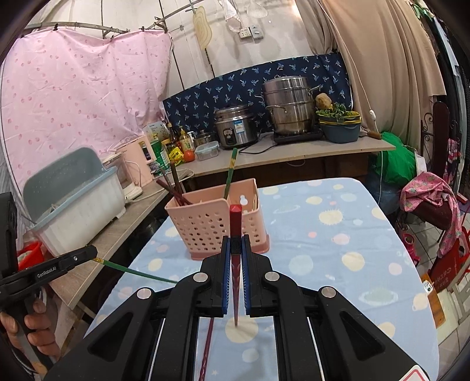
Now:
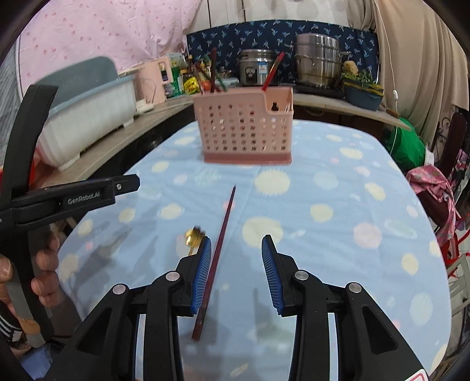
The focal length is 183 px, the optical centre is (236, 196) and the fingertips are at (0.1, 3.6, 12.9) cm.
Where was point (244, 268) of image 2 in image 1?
[231, 358]
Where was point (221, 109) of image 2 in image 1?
[192, 218]
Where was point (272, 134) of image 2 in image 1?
[243, 232]
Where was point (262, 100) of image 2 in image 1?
[226, 206]
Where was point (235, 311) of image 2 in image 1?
out of view
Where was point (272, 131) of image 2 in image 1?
[242, 230]
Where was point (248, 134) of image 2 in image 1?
[221, 236]
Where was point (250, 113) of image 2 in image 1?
[218, 219]
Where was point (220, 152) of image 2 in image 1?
[202, 251]
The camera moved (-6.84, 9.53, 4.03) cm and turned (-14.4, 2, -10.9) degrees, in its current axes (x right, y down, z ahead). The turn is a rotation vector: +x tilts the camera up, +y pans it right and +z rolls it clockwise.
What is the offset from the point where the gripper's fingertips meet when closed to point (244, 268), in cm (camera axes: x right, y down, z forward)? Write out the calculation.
In image 1: (231, 358)
Lens distortion: too large to triangulate
Depth ≈ 19.7 cm
Right of the camera ≈ 1.0 cm
Down from the camera ≈ 8.3 cm
From the fingertips = (right, down, depth) - fingertips = (1.0, 8.3, 19.7) - (0.1, 3.6, 12.9) = (0.9, 4.7, 6.8) cm
Is that point where the fingertips would close? no
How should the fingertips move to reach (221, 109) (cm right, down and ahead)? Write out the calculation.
In image 1: (192, 218)
Lens distortion: too large to triangulate
Depth ≈ 29.9 cm
Right of the camera ≈ -2.6 cm
Down from the camera ≈ -15.7 cm
From the fingertips = (right, down, depth) - fingertips = (-2.6, -15.7, 29.9) - (0.1, 3.6, 12.9) = (-2.7, -19.3, 17.0) cm
Is that point where the fingertips would close? no
